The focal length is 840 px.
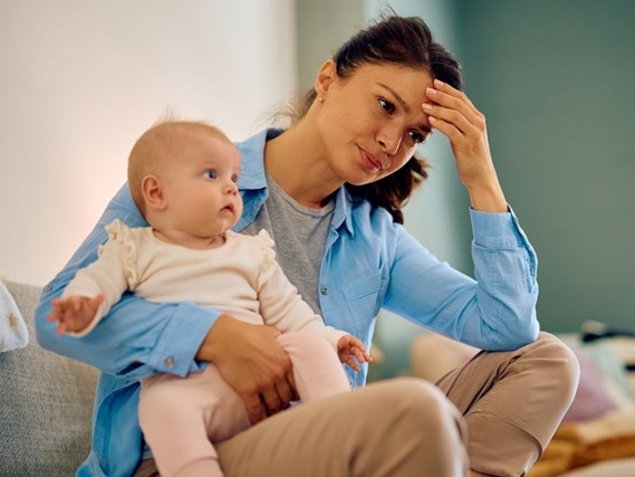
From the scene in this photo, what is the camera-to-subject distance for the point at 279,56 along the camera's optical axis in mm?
2856

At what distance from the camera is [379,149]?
1.35 metres

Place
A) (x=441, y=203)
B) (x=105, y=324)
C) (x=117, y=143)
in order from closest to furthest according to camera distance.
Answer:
(x=105, y=324), (x=117, y=143), (x=441, y=203)

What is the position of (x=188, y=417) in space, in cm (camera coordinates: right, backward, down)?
(-14, -94, 20)

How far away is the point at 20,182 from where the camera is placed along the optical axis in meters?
1.72

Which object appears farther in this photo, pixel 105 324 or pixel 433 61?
pixel 433 61

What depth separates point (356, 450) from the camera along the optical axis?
839mm

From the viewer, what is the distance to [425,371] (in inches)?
110

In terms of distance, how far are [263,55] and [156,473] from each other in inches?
75.6

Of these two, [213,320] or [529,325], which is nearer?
[213,320]

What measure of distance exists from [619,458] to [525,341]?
1.62 meters

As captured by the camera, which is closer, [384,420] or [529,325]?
[384,420]

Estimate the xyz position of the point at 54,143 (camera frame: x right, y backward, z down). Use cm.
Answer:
(-56, -182, -20)

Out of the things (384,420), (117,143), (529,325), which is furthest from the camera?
(117,143)

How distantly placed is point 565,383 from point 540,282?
244cm

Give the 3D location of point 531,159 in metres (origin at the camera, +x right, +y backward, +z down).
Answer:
(0.93, -3.61, -0.34)

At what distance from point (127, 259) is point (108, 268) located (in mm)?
25

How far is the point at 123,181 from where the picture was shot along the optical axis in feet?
6.80

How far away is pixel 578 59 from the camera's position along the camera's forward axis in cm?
354

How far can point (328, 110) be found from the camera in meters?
1.41

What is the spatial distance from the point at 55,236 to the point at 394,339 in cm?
137

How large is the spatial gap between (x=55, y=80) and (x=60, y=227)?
311 millimetres

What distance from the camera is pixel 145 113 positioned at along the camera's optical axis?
212cm
